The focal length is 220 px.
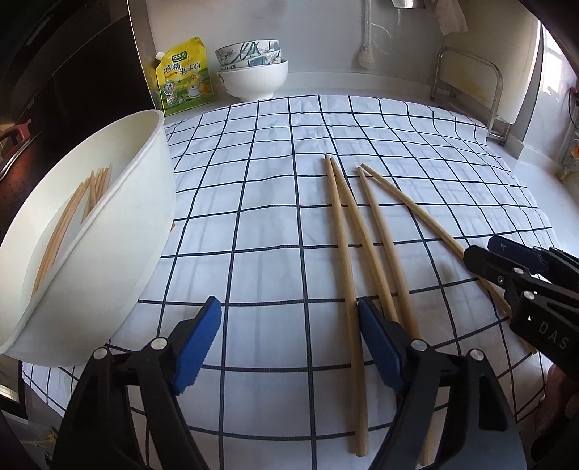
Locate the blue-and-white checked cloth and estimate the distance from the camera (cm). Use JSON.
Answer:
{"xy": [253, 224], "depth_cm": 16.5}

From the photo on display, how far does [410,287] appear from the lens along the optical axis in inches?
4.98

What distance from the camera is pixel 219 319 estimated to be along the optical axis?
0.349 ft

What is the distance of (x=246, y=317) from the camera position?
4.82 inches

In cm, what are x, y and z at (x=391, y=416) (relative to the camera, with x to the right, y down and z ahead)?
(5.4, 9.1, 8.0)

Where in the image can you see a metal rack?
(498, 90)

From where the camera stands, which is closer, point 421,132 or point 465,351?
point 465,351

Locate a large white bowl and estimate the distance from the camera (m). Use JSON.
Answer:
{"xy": [108, 253], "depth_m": 0.086}

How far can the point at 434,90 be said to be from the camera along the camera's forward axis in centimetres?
37.5

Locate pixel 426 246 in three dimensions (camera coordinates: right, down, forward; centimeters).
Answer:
(10.3, 0.3, 14.4)

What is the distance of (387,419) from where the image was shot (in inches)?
3.14

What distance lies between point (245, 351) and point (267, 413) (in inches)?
1.47

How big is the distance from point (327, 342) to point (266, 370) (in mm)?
36

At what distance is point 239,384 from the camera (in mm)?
99

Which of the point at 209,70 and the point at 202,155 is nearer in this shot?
the point at 202,155

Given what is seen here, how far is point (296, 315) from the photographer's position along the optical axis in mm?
121

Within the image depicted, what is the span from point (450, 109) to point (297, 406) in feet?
1.94

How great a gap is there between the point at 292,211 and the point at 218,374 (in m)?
0.12

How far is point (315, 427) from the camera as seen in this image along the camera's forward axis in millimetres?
82

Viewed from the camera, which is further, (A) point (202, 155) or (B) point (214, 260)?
(A) point (202, 155)

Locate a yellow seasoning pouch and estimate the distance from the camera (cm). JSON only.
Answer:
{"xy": [184, 77], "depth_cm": 35.0}
